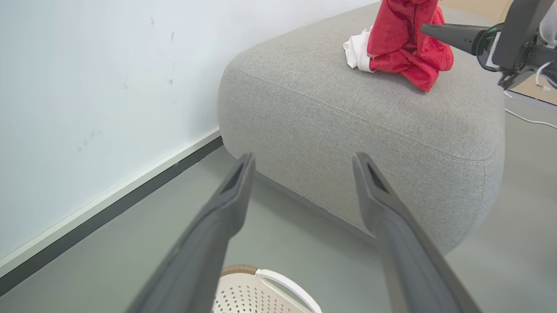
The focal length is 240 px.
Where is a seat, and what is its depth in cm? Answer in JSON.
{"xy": [363, 121], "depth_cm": 38.8}
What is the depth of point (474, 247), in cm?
56.1
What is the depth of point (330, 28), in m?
0.598
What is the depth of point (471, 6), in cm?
101.3
